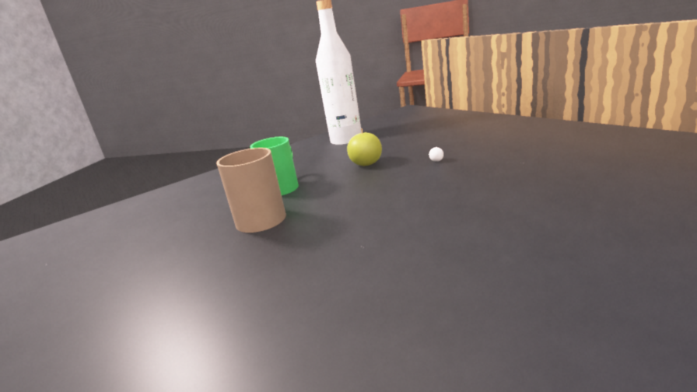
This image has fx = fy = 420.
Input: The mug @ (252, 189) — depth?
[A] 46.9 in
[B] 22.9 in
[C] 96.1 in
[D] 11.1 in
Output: B
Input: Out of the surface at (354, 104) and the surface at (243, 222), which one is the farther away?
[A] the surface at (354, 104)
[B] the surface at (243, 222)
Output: A
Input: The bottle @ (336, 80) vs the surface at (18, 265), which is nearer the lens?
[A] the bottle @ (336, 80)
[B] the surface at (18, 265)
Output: B
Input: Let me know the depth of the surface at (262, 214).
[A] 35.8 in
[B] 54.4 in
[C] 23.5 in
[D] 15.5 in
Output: C
